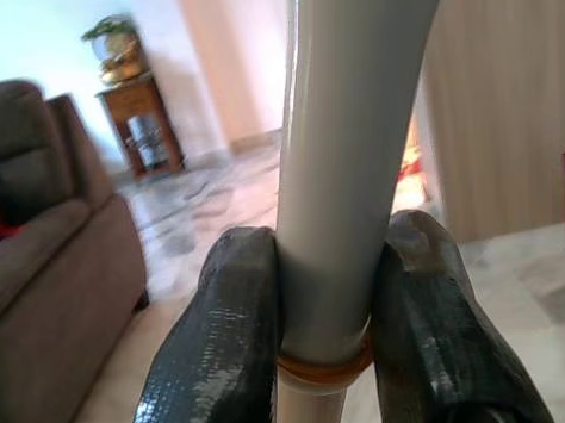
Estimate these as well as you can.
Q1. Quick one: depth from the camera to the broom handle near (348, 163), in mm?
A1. 77

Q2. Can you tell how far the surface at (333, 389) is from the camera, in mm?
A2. 99

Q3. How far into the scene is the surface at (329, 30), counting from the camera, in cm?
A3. 6.8

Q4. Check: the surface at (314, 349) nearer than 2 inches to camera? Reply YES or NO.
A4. NO

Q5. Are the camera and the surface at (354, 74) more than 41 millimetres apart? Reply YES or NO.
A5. YES

